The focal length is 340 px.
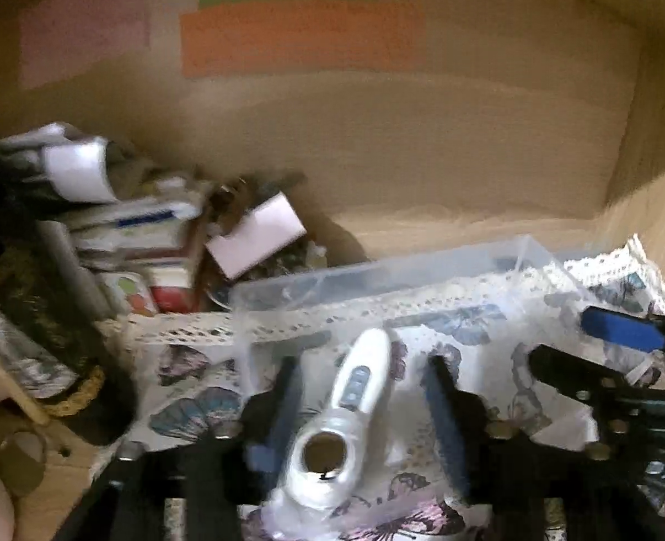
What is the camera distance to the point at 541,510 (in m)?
0.044

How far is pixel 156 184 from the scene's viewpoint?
0.760 feet

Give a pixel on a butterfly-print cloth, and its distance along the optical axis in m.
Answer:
[188, 414], 0.208 m

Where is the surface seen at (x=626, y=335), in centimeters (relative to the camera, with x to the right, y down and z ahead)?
(16.3, 3.6, 13.4)

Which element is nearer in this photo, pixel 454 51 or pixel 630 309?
pixel 454 51

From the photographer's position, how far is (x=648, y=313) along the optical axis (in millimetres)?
277

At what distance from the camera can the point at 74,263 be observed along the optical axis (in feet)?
0.551

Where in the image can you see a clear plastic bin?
(380,276)

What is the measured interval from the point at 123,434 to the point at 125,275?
0.388 feet

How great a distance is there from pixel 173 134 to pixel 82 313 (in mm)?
165

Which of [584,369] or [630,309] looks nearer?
[584,369]

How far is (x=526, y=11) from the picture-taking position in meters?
0.215

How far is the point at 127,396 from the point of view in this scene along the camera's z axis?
21.3 centimetres

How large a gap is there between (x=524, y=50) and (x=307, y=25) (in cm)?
21.0

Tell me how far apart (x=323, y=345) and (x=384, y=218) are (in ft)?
0.490

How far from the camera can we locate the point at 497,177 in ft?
1.090

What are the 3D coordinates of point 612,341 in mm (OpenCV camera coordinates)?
(160, 40, 143)

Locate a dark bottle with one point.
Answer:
(34, 321)

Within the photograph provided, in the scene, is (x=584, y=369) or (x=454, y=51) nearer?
(x=584, y=369)

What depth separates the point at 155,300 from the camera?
0.724 ft
